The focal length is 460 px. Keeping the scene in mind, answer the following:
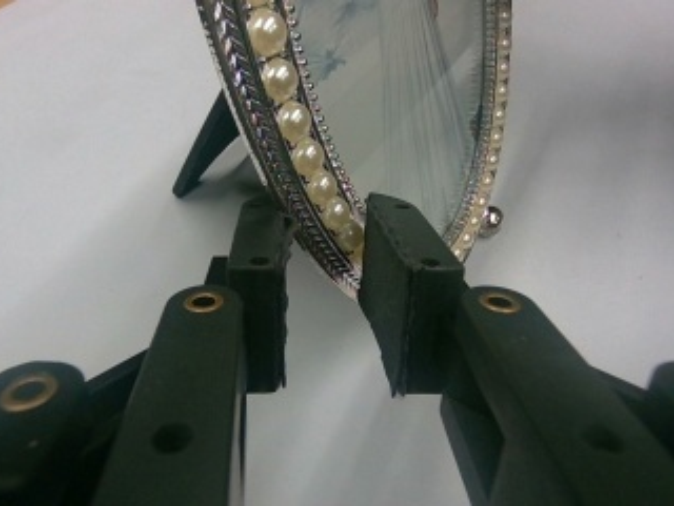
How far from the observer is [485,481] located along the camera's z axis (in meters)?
0.07

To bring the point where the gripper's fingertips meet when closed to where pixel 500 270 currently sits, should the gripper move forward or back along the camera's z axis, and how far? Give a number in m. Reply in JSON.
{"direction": "forward", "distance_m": 0.074}

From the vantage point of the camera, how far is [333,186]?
0.325ft

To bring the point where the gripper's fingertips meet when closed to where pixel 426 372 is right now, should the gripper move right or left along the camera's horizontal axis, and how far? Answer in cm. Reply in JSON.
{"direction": "right", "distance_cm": 2.1}

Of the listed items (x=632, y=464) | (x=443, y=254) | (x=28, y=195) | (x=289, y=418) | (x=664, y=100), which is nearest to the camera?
(x=632, y=464)

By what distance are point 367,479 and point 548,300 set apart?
0.09 metres

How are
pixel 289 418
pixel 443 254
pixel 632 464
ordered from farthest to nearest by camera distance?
pixel 289 418
pixel 443 254
pixel 632 464

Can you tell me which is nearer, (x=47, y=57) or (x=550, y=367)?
(x=550, y=367)

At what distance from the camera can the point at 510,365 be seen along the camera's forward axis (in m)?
0.07

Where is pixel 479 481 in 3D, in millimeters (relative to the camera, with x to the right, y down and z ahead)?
(22, 36, 73)

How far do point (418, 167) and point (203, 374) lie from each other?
0.329 feet

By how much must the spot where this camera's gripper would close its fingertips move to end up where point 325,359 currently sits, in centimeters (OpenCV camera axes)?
(0.1, 4.1, 4.7)

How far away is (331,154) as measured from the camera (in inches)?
3.83

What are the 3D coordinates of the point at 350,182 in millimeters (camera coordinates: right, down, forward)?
(3, -17, 112)

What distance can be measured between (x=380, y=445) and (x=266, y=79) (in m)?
0.11

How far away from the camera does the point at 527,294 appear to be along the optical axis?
0.17 m

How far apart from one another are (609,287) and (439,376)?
123 mm

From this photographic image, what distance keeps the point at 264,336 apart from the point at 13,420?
4.1cm

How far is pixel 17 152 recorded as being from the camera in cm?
20.8

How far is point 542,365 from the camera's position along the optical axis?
0.07 m

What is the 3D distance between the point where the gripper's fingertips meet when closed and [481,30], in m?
0.10

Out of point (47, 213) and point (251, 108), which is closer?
point (251, 108)

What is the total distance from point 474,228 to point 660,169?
0.11m

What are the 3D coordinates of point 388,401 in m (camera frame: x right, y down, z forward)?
(0.016, 0.047, 0.148)

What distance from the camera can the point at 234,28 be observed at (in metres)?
0.08

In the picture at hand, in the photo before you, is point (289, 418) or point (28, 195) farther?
point (28, 195)

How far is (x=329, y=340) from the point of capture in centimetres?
15.9
